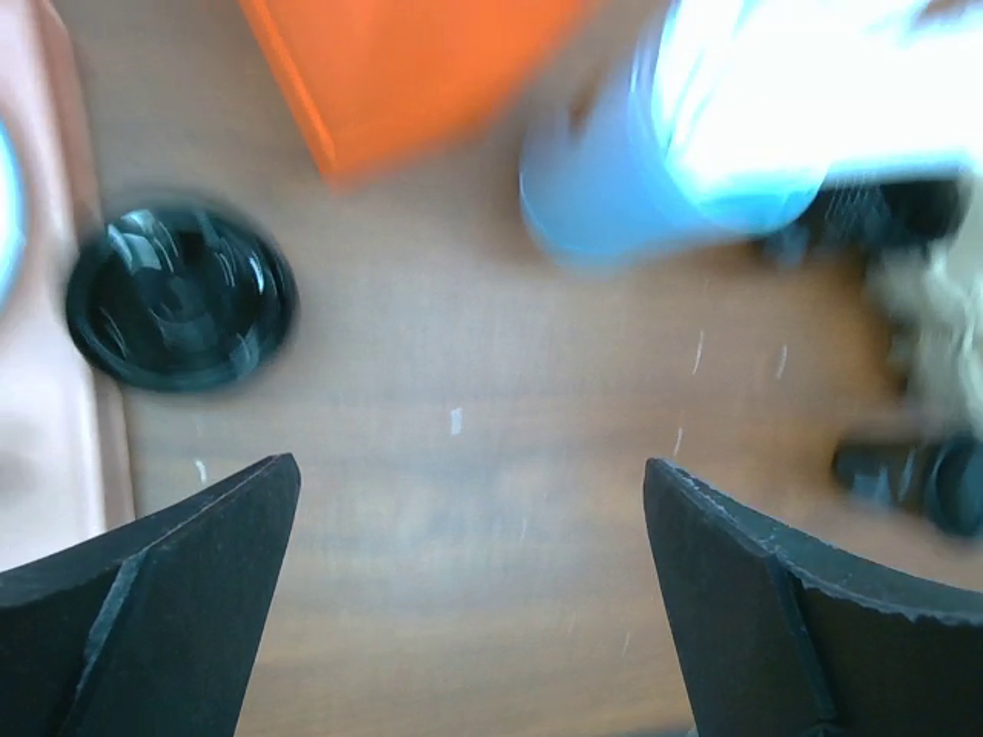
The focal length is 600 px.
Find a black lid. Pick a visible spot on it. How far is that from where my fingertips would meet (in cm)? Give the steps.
Where the fingertips would meet: pixel (468, 472), depth ~ 14.8 cm
Black lid: pixel (182, 298), depth ~ 27.0 cm
Forward = object depth - fingertip depth = 27.0 - 14.8 = 12.2 cm
Right of the fingertips ~ -13.7 cm
Down from the fingertips ~ -5.8 cm
Straight-line distance = sqrt(forward**2 + right**2 + down**2) = sqrt(12.2**2 + (-13.7)**2 + (-5.8)**2) = 19.2 cm
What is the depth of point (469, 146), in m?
0.395
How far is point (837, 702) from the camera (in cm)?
6.8
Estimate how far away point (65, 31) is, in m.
0.316
